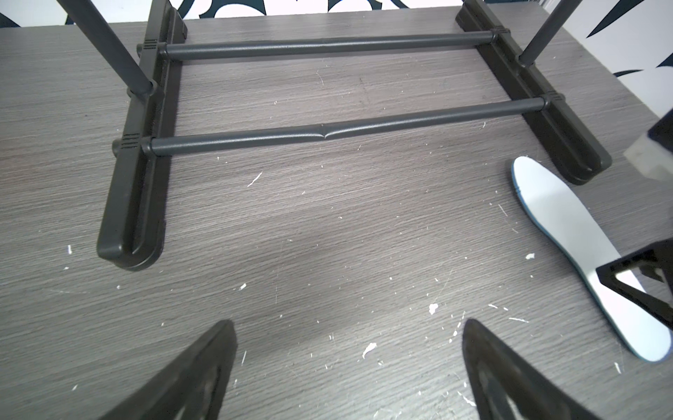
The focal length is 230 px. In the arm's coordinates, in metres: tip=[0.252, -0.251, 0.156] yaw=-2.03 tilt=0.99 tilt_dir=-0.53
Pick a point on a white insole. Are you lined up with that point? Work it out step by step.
White insole: at (552, 204)
Where the gripper would land if lowered straight down: (327, 340)
Offset right in the picture ≈ 0.273 m
Offset up in the picture ≈ 0.138 m
Picture right, in the arm's axes = (cos(yaw), sin(yaw)) = (cos(-2.03), sin(-2.03)) = (-0.443, -0.896)
Picture up, in the arm's axes = (-sin(yaw), cos(yaw)) = (0.896, -0.443)
Move = offset right × picture right + offset up × picture up = 0.273 × (-0.443, -0.896) + 0.138 × (0.896, -0.443) = (0.003, -0.306) m
New position = tip + move = (0.252, -0.251) + (0.003, -0.306) = (0.255, -0.557) m
Distance to move = √(0.003² + (-0.306)²) = 0.306 m
Lined up (within 0.02 m)? 0.306 ≥ 0.02, so no
